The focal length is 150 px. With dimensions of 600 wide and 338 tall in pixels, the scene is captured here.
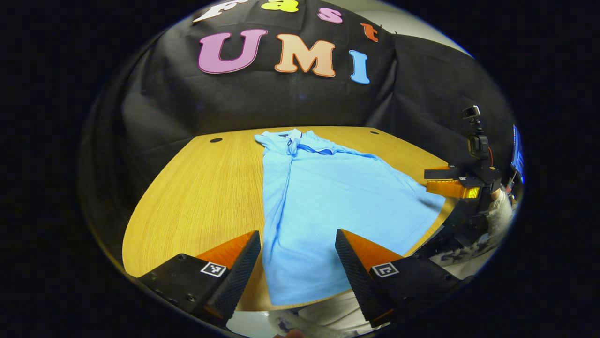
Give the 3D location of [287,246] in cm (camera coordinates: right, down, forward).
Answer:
(-1.6, 10.7, 16.9)

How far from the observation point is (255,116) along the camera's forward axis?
64.6cm

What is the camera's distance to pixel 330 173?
329 mm

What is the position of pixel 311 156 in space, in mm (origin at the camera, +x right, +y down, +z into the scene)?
(30, -51, 401)

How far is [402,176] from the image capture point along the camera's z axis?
32.0 cm

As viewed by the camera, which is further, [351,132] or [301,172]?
[351,132]

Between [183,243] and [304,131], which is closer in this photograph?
[183,243]

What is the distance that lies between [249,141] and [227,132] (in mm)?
223

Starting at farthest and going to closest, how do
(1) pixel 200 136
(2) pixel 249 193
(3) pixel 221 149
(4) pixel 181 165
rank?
(1) pixel 200 136, (3) pixel 221 149, (4) pixel 181 165, (2) pixel 249 193

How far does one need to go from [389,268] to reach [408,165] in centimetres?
46.0

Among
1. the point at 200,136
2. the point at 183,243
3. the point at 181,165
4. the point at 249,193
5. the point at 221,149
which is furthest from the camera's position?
the point at 200,136

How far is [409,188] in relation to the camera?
0.278m

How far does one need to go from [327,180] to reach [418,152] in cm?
55.7

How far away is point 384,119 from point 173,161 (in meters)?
1.180

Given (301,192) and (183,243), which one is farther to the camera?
(301,192)

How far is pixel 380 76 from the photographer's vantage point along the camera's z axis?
2.216 feet

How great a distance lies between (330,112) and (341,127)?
11.1 centimetres

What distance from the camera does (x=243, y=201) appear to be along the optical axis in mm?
244

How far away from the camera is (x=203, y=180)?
28.9 cm

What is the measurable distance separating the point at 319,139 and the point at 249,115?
372 millimetres

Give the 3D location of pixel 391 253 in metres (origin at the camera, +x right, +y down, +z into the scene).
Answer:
(0.071, 0.071, 0.085)

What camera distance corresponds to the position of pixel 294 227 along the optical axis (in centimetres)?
19.9

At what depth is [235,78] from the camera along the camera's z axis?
1.658ft
